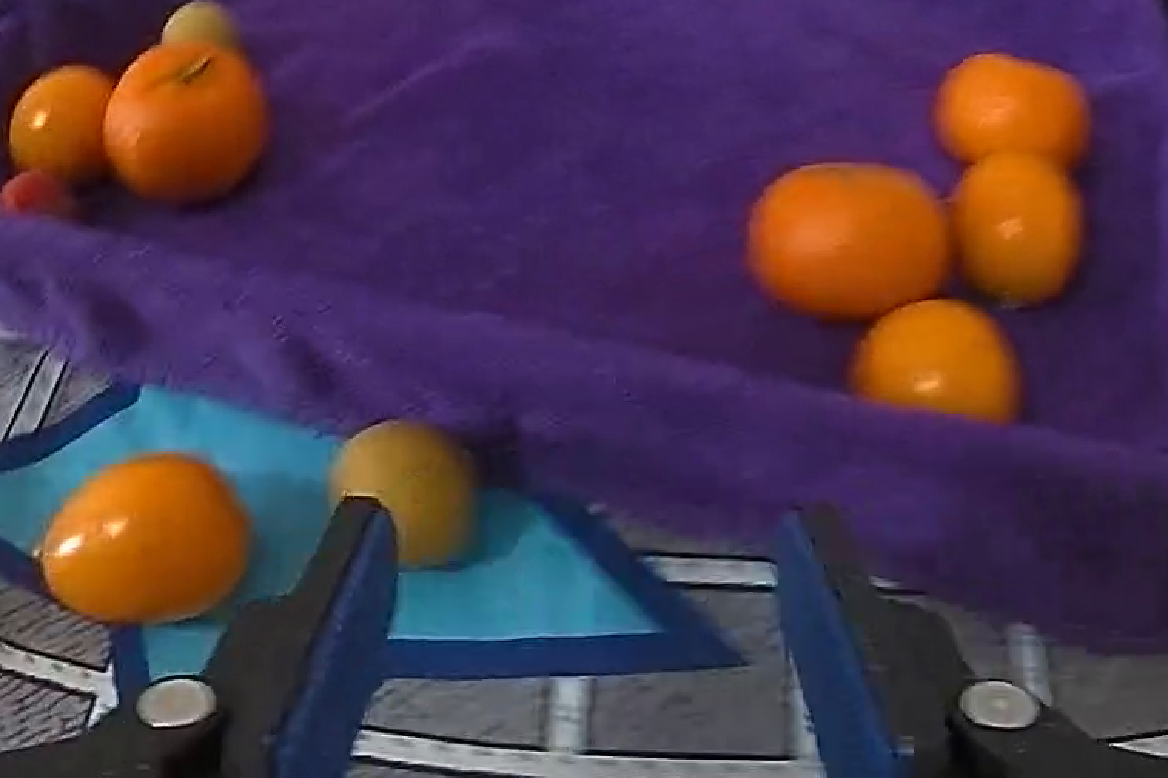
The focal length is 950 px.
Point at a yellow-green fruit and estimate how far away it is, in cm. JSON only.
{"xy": [416, 481], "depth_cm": 16.1}
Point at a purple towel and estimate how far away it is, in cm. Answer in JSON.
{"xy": [570, 3], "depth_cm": 28.7}
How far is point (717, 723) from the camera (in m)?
0.151
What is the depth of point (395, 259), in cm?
21.6
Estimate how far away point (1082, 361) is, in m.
0.195
